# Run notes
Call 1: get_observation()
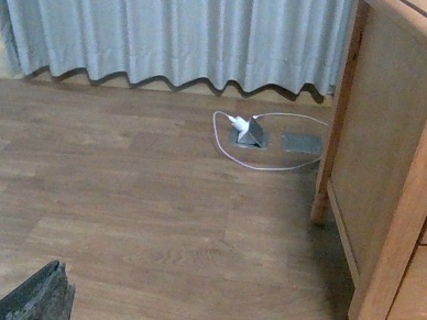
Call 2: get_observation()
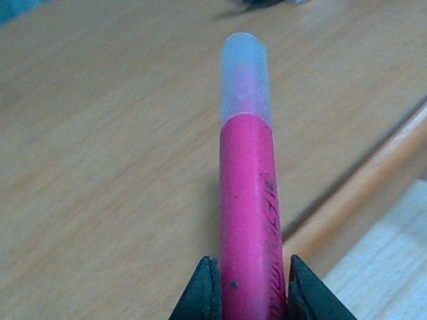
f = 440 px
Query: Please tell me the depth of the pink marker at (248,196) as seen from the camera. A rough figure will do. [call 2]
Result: 0.1 metres.
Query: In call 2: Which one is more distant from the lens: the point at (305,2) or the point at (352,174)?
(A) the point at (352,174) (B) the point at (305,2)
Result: B
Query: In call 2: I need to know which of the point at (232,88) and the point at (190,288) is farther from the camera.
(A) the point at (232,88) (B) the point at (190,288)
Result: A
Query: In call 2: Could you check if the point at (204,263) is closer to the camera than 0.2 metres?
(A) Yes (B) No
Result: A
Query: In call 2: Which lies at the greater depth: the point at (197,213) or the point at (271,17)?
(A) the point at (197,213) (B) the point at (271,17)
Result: B
